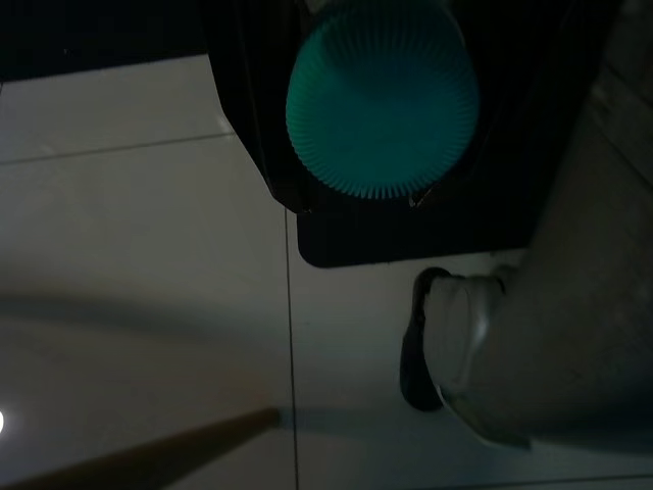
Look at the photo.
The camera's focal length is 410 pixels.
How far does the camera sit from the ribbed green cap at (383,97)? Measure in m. 0.067m
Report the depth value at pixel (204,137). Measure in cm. 73.9cm
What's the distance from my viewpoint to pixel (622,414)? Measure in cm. 18.6cm
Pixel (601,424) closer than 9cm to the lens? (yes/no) no
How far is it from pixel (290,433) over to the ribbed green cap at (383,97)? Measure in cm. 57.8cm
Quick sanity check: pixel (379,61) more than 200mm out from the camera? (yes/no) no
